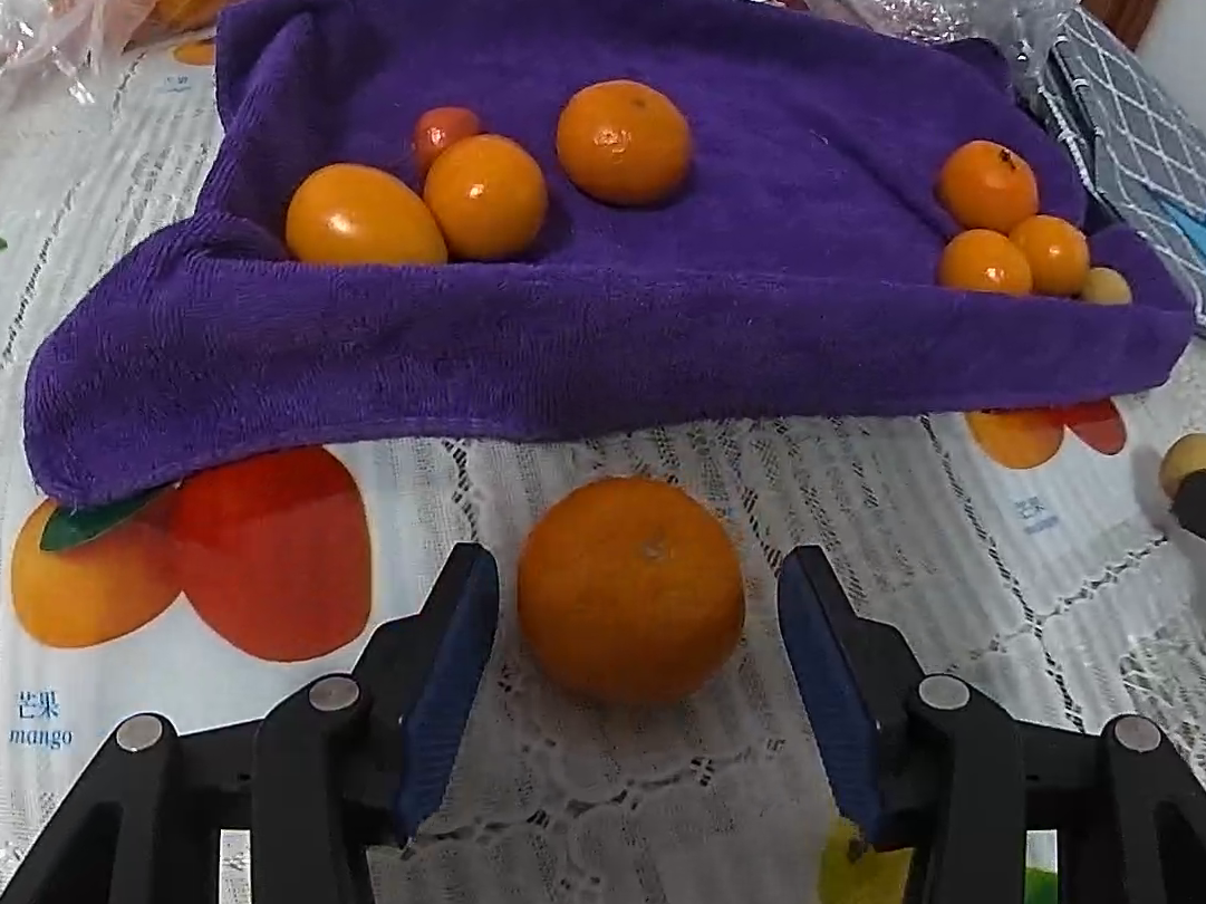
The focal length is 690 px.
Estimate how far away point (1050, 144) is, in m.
0.279
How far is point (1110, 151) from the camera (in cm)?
32.4
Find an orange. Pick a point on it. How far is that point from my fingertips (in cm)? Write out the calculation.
Where the fingertips would meet: at (636, 564), depth ≈ 13.1 cm
Orange: at (630, 589), depth ≈ 10.4 cm
Forward = object depth - fingertip depth = 10.4 - 13.1 = -2.7 cm
Right of the fingertips ≈ -0.1 cm
Down from the fingertips ≈ -0.3 cm
Straight-line distance = √(forward² + right² + down²) = √((-2.7)² + (-0.1)² + (-0.3)²) = 2.7 cm
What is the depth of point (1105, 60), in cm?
37.7
